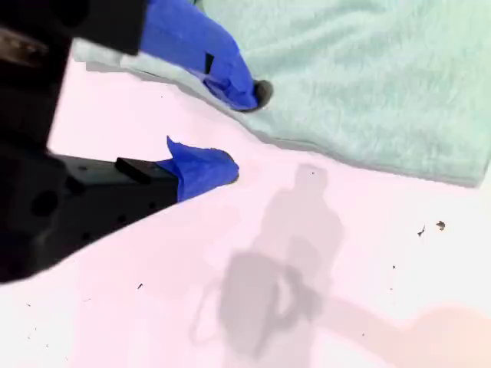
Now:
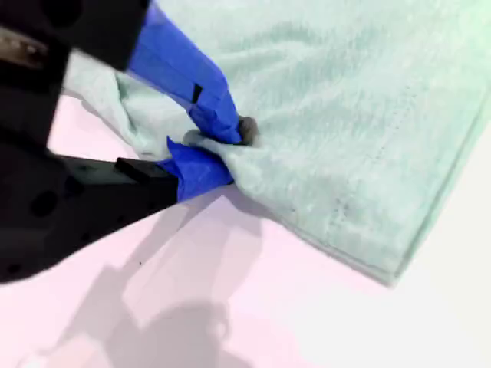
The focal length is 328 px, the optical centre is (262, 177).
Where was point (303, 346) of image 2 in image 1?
[455, 248]
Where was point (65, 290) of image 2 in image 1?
[246, 235]
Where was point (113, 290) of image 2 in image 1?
[282, 230]
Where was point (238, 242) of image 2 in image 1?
[371, 181]
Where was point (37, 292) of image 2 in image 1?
[226, 239]
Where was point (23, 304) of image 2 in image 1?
[220, 248]
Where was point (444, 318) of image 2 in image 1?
out of view
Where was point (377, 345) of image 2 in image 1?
out of view
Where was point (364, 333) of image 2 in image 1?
out of view
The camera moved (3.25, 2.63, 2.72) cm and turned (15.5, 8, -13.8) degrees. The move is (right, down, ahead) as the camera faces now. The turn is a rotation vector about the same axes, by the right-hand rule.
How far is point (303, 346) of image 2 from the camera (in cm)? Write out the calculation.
In image 1: (455, 248)
Lens distortion: too large to triangulate
Estimated depth ≈ 10.2 cm
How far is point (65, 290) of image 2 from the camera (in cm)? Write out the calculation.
In image 1: (246, 235)
Lens distortion: too large to triangulate
Estimated depth ≈ 13.8 cm
